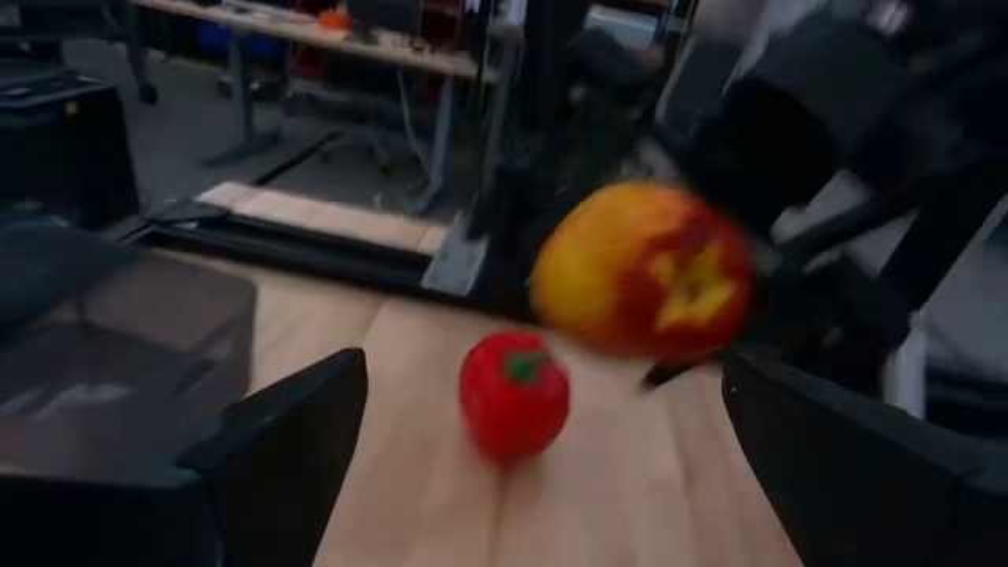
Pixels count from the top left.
Input: How broad is the red bell pepper at x=515, y=392 (centimetres)?
Output: About 7.5 centimetres.
Input: depth from camera for the blurred orange-yellow fruit at x=644, y=270
In centimetres, please.
Output: About 17.6 centimetres.
Input: Distance from the red bell pepper at x=515, y=392 to the blurred orange-yellow fruit at x=644, y=270 (centimetres)?
Output: About 17.5 centimetres.
Input: Where along the depth axis is the red bell pepper at x=515, y=392, counting from the camera (centimetres)?
Output: About 32.9 centimetres.
